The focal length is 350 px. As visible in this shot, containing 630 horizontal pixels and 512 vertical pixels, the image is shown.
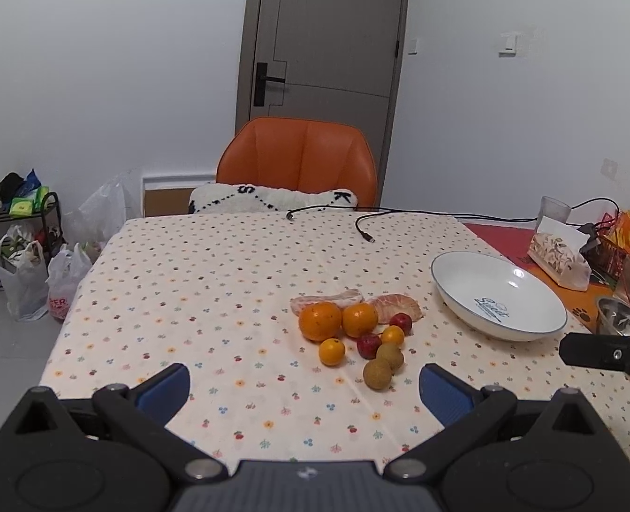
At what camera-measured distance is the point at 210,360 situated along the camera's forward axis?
30.3 centimetres

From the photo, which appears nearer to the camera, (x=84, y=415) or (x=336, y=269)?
(x=84, y=415)

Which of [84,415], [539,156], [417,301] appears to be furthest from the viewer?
[539,156]

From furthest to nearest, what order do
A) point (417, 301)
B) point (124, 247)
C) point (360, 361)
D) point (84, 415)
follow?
point (124, 247) → point (417, 301) → point (360, 361) → point (84, 415)

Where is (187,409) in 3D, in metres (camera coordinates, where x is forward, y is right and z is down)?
(0.248, -0.102, 0.122)

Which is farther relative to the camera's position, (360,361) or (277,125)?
(277,125)

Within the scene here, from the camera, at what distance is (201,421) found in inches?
9.42

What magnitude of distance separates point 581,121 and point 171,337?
47.01 inches

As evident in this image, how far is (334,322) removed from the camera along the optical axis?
0.337 metres

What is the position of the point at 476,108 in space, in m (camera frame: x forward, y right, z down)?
(1.255, 0.670, -0.624)

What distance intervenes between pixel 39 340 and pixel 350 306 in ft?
5.241

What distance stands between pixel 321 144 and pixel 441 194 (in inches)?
29.89

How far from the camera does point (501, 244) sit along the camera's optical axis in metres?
0.689

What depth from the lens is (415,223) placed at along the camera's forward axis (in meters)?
0.717

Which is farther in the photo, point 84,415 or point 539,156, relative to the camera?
point 539,156

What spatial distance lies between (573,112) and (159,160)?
71.57 inches

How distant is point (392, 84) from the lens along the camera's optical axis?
1.805m

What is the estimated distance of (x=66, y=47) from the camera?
3.893 ft

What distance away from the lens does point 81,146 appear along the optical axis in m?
1.455

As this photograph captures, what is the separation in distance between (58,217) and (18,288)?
46.5cm

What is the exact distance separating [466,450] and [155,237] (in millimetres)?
556

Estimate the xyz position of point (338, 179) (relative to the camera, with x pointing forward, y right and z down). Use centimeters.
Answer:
(103.2, 7.2, -23.1)

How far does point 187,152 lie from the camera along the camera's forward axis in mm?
1670
